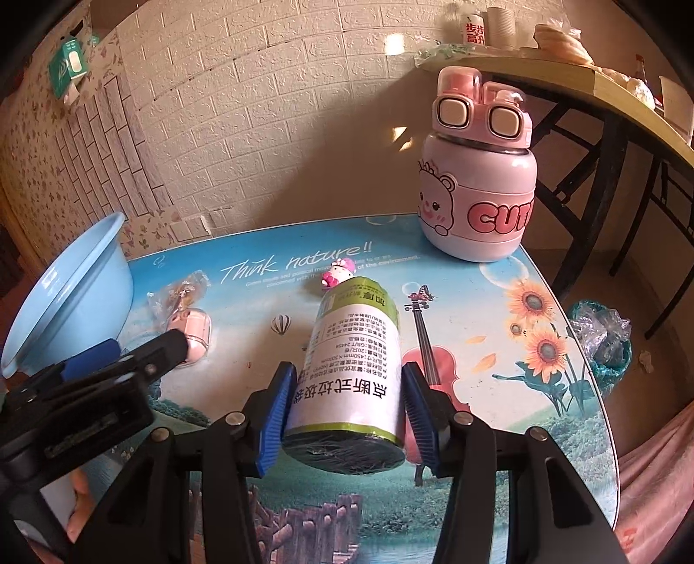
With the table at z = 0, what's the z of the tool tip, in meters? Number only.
0.030

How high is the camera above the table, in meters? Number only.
0.147

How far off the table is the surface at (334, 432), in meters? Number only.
0.061

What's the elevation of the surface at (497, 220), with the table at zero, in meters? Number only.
0.050

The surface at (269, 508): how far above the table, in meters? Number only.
0.000

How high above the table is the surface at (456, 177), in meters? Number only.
0.079

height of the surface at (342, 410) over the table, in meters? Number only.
0.061

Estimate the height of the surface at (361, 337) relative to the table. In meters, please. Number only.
0.055

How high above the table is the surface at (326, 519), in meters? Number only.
0.000

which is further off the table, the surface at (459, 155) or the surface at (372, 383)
surface at (459, 155)

